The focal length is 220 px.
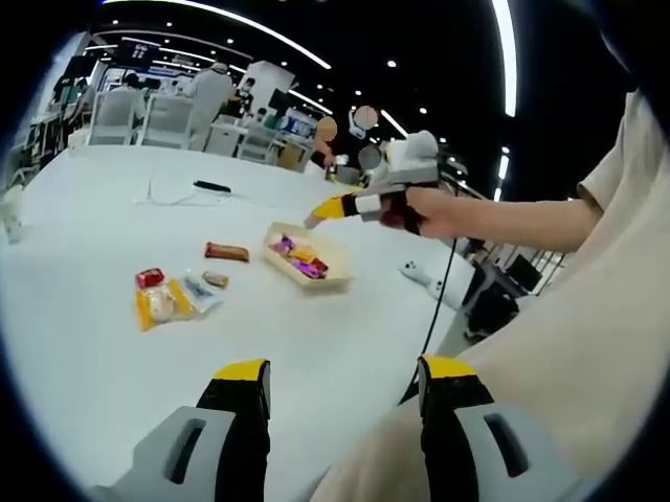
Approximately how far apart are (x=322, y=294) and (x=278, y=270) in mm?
93

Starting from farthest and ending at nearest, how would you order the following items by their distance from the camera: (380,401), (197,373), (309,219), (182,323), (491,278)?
(491,278) > (309,219) > (380,401) > (182,323) > (197,373)

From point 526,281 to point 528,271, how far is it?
0.550 ft

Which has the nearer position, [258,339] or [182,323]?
[182,323]

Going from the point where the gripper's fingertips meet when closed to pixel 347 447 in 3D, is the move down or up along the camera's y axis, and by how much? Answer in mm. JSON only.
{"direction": "down", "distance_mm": 158}

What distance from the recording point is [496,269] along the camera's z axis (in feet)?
8.936

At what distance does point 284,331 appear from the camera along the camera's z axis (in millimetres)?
289

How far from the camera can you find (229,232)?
424 millimetres

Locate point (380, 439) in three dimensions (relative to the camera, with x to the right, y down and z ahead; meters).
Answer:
(0.048, 0.221, 0.197)

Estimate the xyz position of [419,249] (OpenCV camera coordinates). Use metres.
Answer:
(0.408, -0.038, 1.100)

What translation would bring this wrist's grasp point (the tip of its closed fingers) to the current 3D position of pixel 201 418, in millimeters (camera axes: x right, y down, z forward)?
(-44, 4, -76)

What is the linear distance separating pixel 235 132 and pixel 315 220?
278.0 cm

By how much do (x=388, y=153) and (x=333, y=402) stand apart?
34.1 centimetres

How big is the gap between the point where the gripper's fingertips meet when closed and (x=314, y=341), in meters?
0.193

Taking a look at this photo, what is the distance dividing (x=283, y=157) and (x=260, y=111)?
1.104 meters

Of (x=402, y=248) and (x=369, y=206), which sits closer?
(x=369, y=206)

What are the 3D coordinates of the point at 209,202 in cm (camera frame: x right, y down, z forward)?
(-33.3, -13.9, 48.4)

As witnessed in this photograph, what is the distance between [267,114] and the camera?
3.237 meters

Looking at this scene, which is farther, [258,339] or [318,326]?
[318,326]

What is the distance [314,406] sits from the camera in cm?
21.1

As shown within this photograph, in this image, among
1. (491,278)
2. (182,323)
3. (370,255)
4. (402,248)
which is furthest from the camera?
(491,278)

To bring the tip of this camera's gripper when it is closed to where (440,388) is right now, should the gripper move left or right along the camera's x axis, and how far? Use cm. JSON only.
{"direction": "right", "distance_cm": 4.3}

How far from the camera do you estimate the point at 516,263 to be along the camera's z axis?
2716 mm

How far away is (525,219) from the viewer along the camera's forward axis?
0.228 metres

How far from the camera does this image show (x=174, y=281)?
228mm

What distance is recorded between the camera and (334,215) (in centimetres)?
30.6

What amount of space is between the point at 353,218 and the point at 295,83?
18.769 ft
